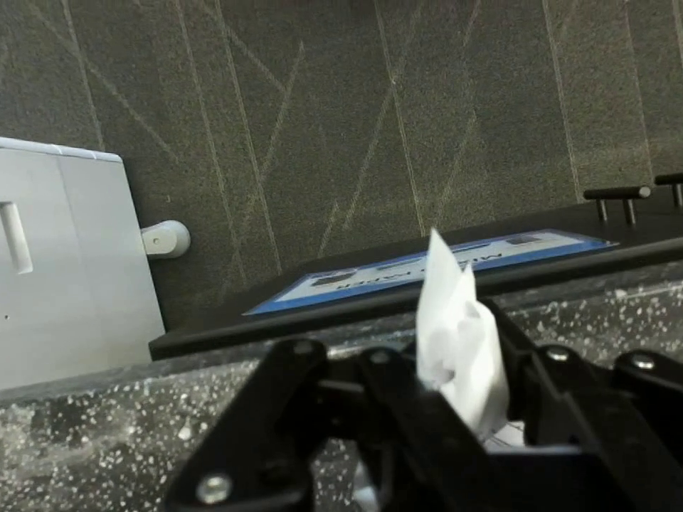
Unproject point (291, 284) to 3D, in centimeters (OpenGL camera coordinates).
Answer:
(-5.5, -3.2, -58.5)

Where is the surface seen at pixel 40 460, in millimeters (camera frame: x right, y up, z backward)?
(-127, -87, -229)

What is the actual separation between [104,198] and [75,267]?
0.17 meters

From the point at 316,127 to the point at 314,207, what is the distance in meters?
0.16

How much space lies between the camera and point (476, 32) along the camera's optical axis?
98.8cm

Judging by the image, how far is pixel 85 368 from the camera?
0.85 meters

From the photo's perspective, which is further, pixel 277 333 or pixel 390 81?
pixel 390 81

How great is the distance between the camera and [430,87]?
1012 millimetres

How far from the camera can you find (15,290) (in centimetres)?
74.8

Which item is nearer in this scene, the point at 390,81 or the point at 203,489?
the point at 203,489

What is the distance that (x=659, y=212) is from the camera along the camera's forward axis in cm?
49.7

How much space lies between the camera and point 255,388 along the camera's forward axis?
0.11 metres

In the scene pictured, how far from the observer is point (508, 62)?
985 millimetres

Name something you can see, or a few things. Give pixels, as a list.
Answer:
- crumpled white tissue (459, 340)

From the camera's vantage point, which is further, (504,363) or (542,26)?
(542,26)

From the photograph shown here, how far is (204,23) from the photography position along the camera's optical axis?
3.512 ft

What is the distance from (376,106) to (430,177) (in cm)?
17.6

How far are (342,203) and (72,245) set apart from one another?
0.48 meters
